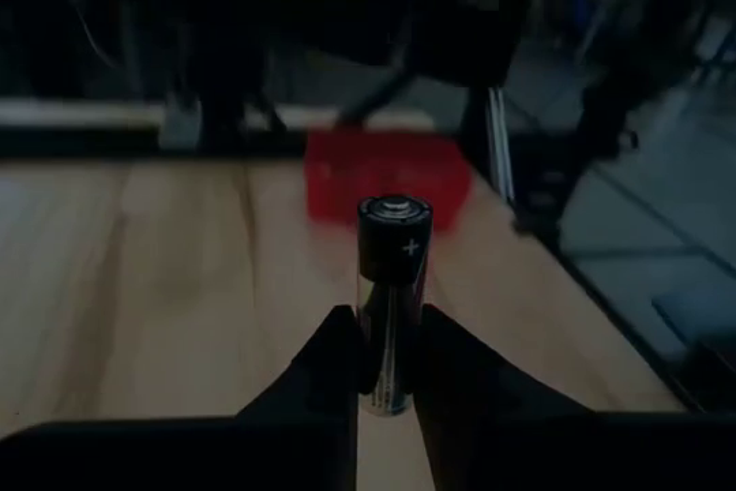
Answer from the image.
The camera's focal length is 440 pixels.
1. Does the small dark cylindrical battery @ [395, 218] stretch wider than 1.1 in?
nope
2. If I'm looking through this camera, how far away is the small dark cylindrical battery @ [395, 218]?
roughly 7.6 cm
